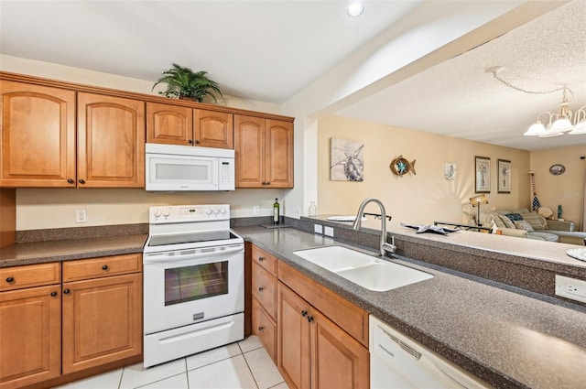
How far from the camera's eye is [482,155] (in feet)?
16.1

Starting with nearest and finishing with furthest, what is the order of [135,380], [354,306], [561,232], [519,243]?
[354,306] < [519,243] < [135,380] < [561,232]

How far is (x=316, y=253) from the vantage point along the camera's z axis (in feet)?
5.72

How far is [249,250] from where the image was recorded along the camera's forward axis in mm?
2135

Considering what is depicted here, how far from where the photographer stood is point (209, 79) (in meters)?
2.30

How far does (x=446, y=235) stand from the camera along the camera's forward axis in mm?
1475

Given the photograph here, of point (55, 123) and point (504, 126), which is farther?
point (504, 126)

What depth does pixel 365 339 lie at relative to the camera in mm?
920

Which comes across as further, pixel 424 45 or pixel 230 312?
pixel 230 312

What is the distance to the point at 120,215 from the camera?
2252mm

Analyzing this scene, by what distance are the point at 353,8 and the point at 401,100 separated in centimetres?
166

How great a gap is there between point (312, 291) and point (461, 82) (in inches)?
96.8

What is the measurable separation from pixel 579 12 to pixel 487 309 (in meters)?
1.82

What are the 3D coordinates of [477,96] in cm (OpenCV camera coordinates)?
(202, -107, 268)

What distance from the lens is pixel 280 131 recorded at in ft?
8.75

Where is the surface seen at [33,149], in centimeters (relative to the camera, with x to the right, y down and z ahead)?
(-186, -32, 175)

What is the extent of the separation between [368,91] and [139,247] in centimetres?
205

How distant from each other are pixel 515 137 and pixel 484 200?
127 centimetres

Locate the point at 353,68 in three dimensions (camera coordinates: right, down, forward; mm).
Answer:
(459, -953, 1841)

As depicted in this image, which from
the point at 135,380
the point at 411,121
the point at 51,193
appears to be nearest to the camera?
the point at 135,380

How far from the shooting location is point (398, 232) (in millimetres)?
1588

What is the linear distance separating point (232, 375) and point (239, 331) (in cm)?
36

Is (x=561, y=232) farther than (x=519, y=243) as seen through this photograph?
Yes
